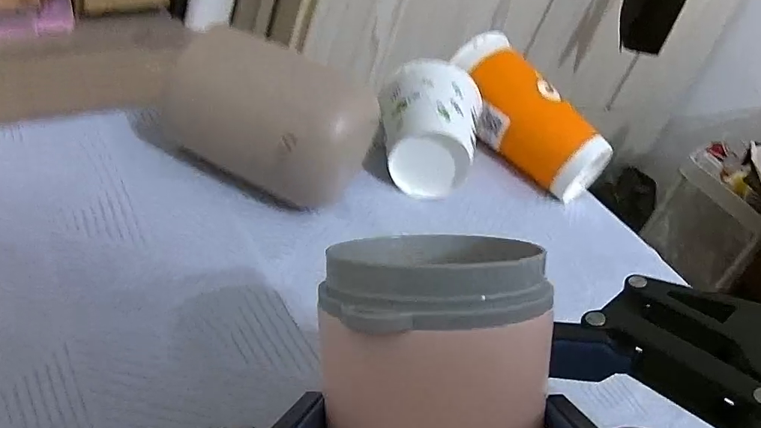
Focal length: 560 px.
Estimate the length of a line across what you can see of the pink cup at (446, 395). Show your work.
Real span ~ 5.1 cm
Edge pixels: (325, 395), (545, 395)
Apparent span = 545 - 325 = 220 px
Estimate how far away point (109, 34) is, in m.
0.54
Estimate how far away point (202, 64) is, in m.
0.26
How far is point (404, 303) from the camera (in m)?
0.11
